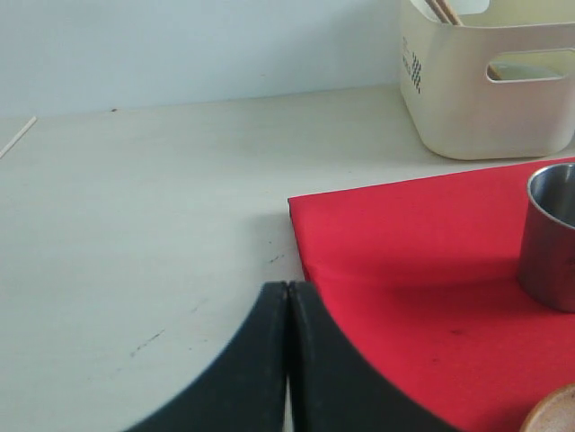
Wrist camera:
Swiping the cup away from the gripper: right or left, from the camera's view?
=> Right.
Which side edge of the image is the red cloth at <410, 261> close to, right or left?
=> Right.
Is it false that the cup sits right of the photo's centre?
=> No.
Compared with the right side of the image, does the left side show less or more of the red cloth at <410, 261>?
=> Less.
